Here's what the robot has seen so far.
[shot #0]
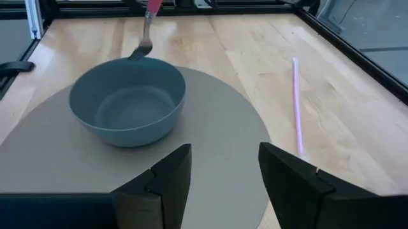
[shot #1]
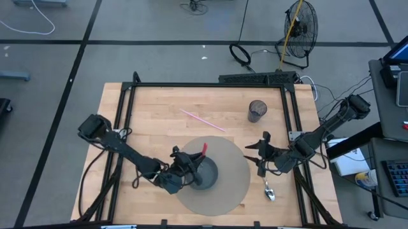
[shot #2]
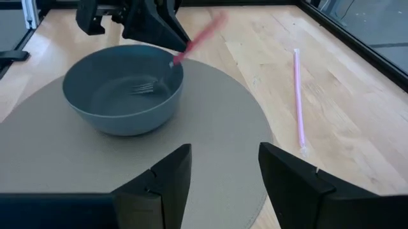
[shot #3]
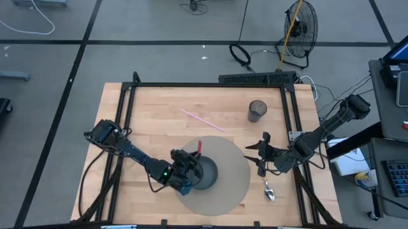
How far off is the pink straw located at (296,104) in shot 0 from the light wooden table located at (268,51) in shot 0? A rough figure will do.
192 millimeters.
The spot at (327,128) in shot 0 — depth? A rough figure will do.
351 millimeters.
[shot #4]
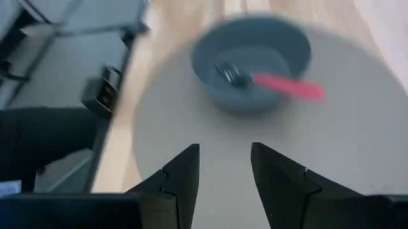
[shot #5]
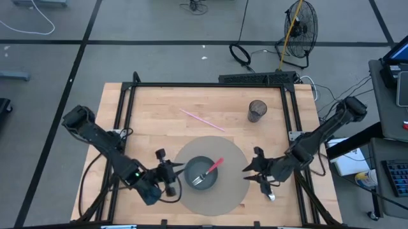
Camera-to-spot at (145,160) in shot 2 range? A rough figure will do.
267 millimeters.
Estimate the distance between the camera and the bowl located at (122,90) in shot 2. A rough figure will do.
353 millimeters.
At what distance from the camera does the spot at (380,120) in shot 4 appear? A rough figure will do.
262 millimeters.
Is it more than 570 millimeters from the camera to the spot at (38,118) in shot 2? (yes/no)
No.
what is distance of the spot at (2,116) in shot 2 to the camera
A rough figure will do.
304 millimeters.
